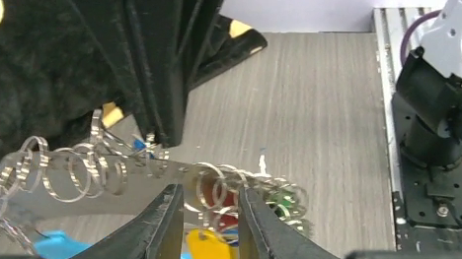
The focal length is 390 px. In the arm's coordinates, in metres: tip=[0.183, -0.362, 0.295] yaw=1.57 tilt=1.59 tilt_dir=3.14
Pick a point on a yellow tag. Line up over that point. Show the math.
Yellow tag: at (210, 251)
Where the gripper would land: (221, 235)
Offset right in the image: about -0.008 m
Offset up in the image: about 0.001 m
Image right, in the arm's axes = (cos(yaw), sin(yaw)) = (cos(1.57), sin(1.57)) = (0.001, 1.000)
Image up, in the arm's axes = (-sin(yaw), cos(yaw)) = (-1.000, 0.001)
Move = offset right * image right + offset up * image up = -0.008 * (0.001, 1.000) + 0.001 * (-1.000, 0.001) = (-0.001, -0.008) m
New position = tip + move = (0.183, -0.362) + (-0.001, -0.008) = (0.182, -0.370) m
Distance to move = sqrt((-0.001)^2 + (-0.008)^2) = 0.008 m
Lined up before the move (within 0.02 m)? 0.008 < 0.02, so yes
